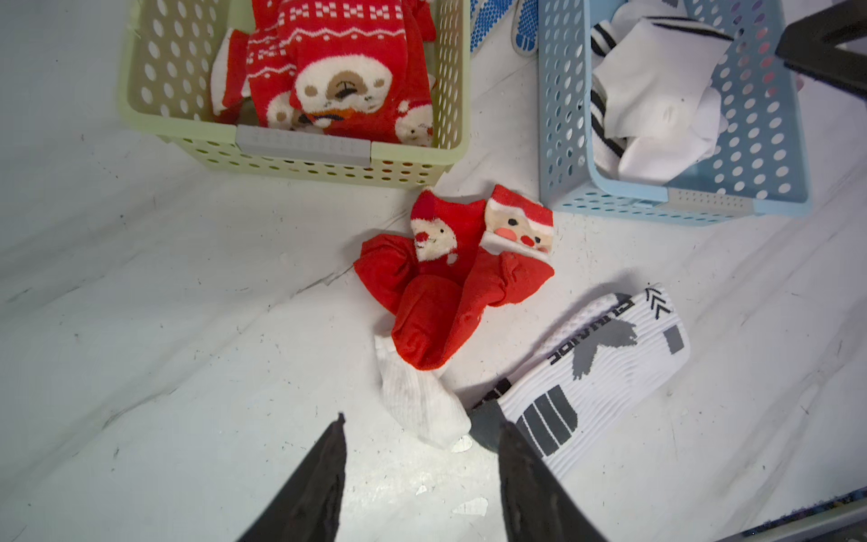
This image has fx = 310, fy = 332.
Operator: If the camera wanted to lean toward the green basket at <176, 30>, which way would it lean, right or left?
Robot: left
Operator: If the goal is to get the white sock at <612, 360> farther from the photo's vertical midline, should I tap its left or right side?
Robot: left
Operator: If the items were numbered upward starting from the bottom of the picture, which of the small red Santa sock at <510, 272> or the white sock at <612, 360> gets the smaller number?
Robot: the white sock
